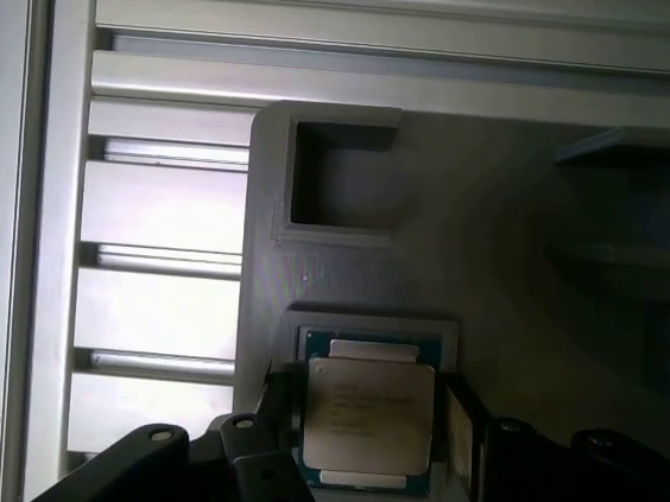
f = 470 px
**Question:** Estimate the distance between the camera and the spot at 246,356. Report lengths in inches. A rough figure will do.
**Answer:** Roughly 7 in

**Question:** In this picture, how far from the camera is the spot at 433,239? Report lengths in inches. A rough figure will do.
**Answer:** Roughly 7 in

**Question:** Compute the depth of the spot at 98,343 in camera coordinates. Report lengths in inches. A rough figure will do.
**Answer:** Roughly 7 in

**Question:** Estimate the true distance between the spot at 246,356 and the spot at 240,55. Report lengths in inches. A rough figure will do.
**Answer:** Roughly 4 in

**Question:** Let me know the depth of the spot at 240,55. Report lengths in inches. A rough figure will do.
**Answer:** Roughly 7 in

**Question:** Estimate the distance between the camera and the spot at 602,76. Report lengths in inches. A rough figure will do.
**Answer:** Roughly 7 in

